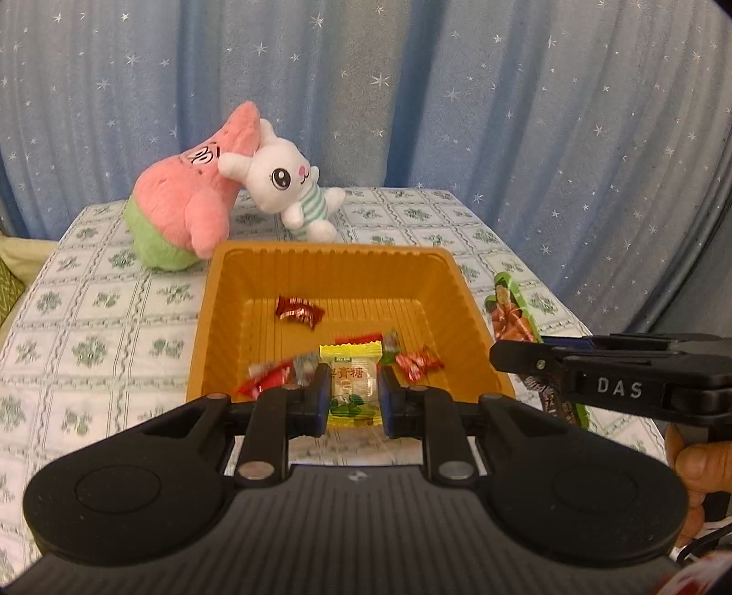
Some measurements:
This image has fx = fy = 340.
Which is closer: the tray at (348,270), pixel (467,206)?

tray at (348,270)

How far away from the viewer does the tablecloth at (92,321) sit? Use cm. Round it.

32

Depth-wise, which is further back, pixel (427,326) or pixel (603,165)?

pixel (603,165)

